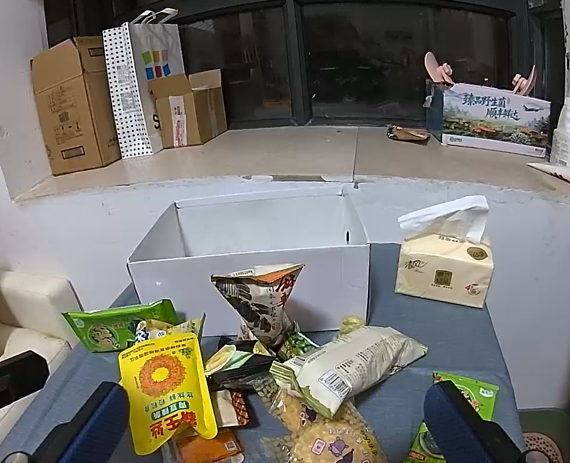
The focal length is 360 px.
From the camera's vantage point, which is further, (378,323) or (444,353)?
(378,323)

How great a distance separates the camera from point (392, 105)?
1031mm

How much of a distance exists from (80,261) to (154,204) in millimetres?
324

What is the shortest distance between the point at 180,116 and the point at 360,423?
35.28 inches

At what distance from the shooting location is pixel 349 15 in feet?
3.08

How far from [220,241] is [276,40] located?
2.463 feet

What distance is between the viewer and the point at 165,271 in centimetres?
40.2

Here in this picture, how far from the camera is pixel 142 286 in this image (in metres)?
0.41

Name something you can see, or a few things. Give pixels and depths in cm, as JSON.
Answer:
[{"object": "standing patterned bag", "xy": [263, 302], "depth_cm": 31.7}, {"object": "open white box", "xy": [257, 253], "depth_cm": 39.2}, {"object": "tissue pack", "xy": [445, 265], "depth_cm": 43.9}, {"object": "white packet", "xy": [352, 363], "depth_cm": 28.8}, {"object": "cookie packet", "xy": [329, 459], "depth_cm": 24.6}, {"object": "yellow packet", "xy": [167, 395], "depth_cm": 28.2}]

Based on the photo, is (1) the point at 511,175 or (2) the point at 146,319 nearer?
(2) the point at 146,319

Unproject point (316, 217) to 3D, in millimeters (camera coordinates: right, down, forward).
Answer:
(52, -24, 587)

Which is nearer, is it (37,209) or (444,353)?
(444,353)

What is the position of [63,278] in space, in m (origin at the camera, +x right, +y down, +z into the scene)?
(-0.631, 0.114, 0.870)

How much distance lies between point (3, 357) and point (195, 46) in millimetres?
1139

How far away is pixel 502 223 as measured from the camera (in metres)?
0.56

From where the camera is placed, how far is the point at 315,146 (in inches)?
31.91

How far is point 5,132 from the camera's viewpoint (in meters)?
0.75

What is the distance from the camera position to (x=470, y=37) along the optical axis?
0.87m
